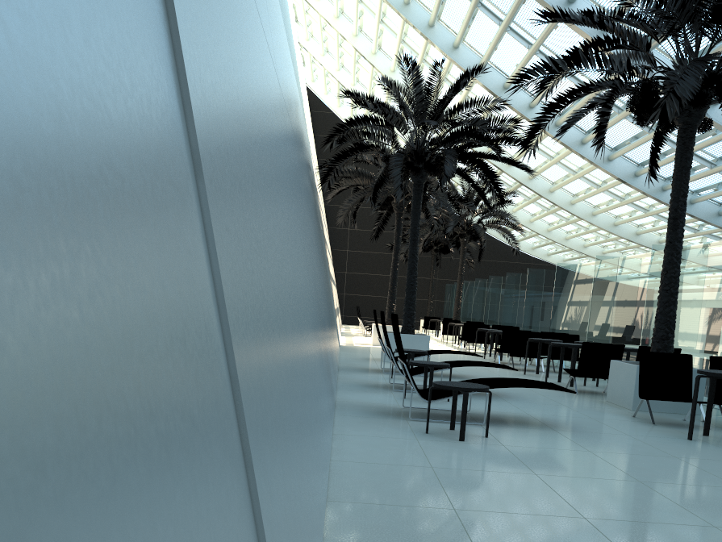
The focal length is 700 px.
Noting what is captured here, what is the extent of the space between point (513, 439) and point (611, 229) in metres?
23.3

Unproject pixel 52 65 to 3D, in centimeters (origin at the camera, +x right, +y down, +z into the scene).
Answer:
(-38, -25, 91)

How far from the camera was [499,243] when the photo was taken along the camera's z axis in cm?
4113

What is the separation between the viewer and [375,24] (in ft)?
84.6

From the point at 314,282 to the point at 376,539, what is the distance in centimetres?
449

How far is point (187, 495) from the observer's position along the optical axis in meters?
1.14

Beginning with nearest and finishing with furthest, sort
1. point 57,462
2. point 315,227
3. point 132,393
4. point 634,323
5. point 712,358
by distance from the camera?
point 57,462 < point 132,393 < point 712,358 < point 315,227 < point 634,323

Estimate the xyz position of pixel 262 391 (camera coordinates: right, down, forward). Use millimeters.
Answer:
(-305, 370, 2142)

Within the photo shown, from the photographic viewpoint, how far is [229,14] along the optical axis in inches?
123

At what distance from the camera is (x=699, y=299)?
39.2 ft

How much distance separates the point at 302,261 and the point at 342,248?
35.1 meters

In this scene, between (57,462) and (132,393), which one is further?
(132,393)

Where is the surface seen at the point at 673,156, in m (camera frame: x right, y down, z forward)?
(8.38, -2.99, 19.88)

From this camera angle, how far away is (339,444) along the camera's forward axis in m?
5.98

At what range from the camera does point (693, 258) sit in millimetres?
12373

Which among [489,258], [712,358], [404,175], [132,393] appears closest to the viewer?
[132,393]

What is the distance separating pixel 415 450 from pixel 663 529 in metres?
2.30

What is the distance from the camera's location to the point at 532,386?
7.64 metres

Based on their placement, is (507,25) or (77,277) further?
(507,25)

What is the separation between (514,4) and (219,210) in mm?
17617

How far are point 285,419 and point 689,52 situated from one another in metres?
8.62

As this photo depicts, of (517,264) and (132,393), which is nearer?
(132,393)

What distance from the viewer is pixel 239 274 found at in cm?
207
